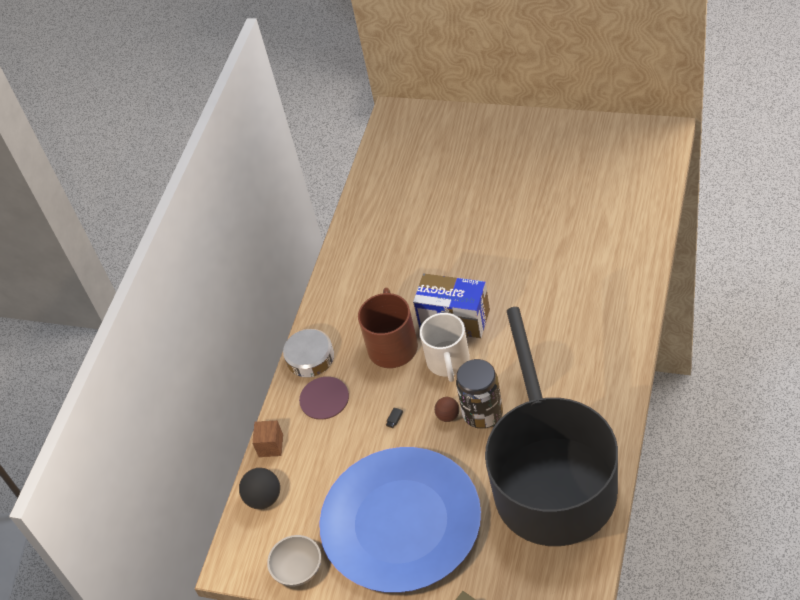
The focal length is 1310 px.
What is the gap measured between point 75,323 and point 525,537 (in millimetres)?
1907

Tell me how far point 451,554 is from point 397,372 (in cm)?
36.9

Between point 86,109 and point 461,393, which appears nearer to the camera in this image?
point 461,393

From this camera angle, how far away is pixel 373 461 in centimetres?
212.5

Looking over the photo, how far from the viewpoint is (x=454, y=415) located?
2.14 metres

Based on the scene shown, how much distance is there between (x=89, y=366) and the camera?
6.999 ft

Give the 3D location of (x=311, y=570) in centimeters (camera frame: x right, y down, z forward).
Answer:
(-13.7, 42.0, 203.1)

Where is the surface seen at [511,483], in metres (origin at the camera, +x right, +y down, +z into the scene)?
(0.177, 0.291, 2.074)

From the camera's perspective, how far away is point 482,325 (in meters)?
2.26

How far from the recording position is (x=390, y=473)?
2.11 metres

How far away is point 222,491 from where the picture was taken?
2719 mm

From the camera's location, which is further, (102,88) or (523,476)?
(102,88)

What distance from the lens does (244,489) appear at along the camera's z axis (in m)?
2.08

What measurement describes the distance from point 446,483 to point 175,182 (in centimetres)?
75.2

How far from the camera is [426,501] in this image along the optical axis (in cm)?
207.7

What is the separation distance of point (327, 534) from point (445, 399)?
11.55 inches

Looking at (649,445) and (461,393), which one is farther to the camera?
(649,445)
